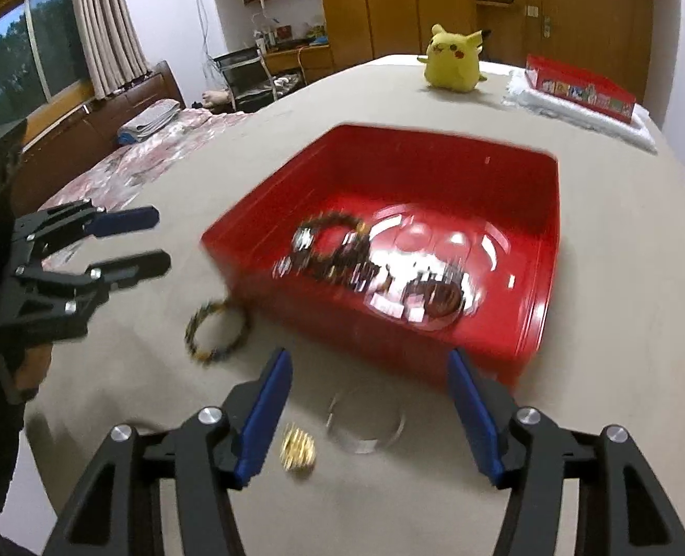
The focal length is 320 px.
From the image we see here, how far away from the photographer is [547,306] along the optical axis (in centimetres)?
14.3

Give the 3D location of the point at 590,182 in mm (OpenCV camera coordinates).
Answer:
(326, -128, 318)

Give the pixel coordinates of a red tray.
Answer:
(542,299)

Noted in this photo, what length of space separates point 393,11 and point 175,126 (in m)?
1.68

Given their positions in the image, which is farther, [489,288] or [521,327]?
[489,288]

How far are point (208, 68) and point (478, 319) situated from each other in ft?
10.71

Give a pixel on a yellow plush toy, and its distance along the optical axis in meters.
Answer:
[450, 59], 0.529 meters

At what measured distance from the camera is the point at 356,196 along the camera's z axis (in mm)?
355

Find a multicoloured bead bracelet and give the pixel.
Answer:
(218, 333)

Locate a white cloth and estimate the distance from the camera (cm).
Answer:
[576, 116], 44.3 cm

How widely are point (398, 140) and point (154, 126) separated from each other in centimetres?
222.3

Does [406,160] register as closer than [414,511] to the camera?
No

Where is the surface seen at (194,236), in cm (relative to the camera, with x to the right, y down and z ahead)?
(-18.2, -5.0, 36.2)

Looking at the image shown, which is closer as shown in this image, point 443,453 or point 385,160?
point 443,453

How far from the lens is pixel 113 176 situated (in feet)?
5.18

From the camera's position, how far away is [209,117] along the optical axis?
196.6 cm

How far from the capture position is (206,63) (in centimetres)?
233.7

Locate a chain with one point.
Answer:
(437, 297)

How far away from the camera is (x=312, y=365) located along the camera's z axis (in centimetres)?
22.2

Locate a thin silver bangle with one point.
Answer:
(367, 420)

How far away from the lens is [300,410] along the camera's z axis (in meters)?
0.20

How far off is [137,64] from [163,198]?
2.42 m

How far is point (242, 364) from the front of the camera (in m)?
0.23
